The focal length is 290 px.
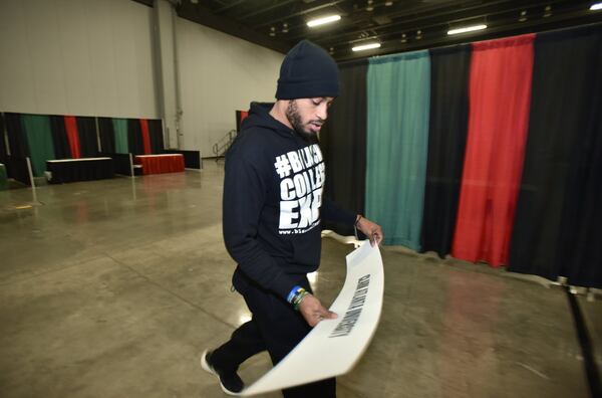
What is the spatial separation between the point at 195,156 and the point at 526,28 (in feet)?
42.0

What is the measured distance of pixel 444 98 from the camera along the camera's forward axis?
110 inches

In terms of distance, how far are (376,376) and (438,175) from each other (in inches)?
80.4

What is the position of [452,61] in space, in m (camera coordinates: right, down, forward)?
(1.40, -1.27, 2.73)

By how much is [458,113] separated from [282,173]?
2475 millimetres

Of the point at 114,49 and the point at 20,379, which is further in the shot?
the point at 114,49

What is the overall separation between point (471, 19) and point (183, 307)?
13.3 m

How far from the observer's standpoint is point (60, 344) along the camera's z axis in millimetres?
1751

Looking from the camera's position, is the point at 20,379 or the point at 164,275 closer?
the point at 20,379

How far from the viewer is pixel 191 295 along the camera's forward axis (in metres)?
2.31

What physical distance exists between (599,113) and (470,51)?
108cm

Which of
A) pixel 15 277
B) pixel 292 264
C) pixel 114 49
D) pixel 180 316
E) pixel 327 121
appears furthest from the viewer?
pixel 114 49

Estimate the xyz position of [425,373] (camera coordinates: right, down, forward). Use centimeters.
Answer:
(66, 91, 154)

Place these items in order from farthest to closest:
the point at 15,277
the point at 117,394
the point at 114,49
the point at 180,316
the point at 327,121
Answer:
the point at 114,49, the point at 327,121, the point at 15,277, the point at 180,316, the point at 117,394

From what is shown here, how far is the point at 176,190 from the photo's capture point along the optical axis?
648cm

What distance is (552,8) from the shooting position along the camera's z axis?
961cm

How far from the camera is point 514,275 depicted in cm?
260

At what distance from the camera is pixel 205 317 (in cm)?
205

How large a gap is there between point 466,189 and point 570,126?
0.87 m

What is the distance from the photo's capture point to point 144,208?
4918 millimetres

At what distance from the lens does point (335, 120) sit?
136 inches

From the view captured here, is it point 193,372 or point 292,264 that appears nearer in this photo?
point 292,264

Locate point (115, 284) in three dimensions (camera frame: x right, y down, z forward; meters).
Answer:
(-1.55, 0.72, 2.46)
